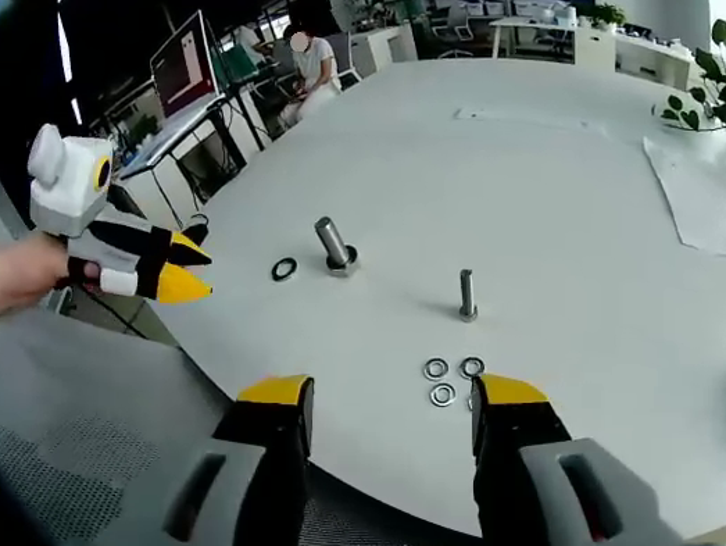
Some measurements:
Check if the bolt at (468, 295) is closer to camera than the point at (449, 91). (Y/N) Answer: Y
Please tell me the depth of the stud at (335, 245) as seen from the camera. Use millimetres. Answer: around 292 millimetres
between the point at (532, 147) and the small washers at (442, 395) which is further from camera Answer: the point at (532, 147)
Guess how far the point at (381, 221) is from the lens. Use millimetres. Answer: around 359 millimetres
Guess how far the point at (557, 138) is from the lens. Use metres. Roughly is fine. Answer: around 0.37 metres
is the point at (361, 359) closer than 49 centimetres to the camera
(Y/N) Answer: Y
